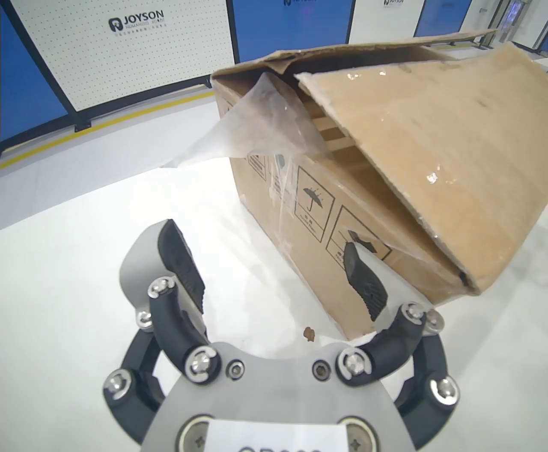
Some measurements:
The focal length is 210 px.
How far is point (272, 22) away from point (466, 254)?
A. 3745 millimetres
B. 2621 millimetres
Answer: B
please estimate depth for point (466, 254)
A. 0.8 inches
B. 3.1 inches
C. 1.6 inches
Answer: B
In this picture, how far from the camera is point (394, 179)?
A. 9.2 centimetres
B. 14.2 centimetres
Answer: A
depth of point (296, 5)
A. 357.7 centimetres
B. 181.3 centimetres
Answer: B
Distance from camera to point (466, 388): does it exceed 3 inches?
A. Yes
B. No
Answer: A
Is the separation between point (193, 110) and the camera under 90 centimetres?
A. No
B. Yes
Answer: A
